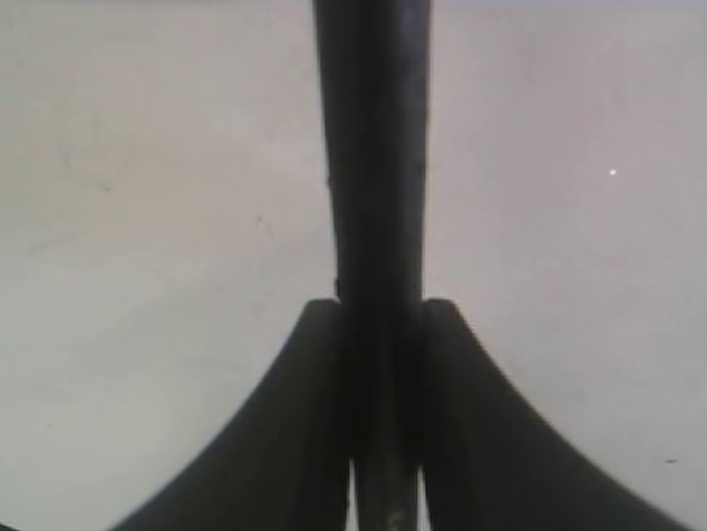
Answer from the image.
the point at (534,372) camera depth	17.3 centimeters
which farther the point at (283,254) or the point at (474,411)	the point at (283,254)
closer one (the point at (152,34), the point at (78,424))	the point at (152,34)
